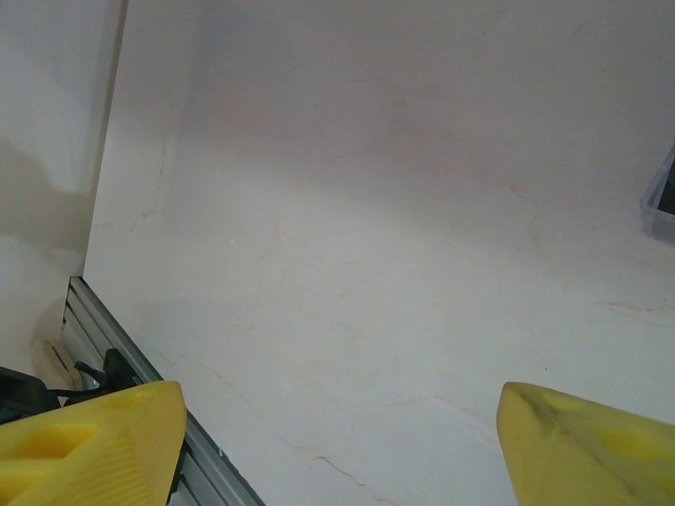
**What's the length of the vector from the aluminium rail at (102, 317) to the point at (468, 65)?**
Roughly 53.7 centimeters in a straight line.

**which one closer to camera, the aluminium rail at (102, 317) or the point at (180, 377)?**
The point at (180, 377), it seems.

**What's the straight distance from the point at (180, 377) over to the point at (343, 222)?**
Close to 24.1 centimeters.

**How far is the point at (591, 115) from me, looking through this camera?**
16.8 centimeters, roughly.

